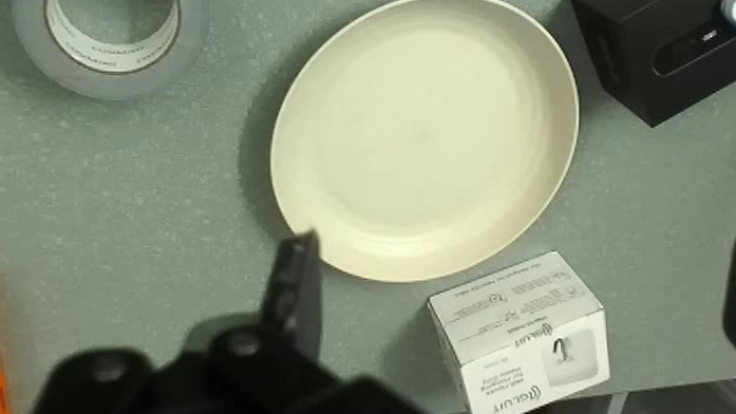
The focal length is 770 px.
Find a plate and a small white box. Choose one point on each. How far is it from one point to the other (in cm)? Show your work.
Plate: at (427, 125), depth ≈ 62.4 cm
Small white box: at (521, 323), depth ≈ 66.4 cm
Gap in the image plane ≈ 18.8 cm
Depth gap = 66.4 − 62.4 = 4.0 cm
Distance = √(gap in the image plane² + depth gap²) = √(18.8² + 4.0²) = 19.2 cm
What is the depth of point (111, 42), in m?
0.54
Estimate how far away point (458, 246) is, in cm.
67.9
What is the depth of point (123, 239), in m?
0.62
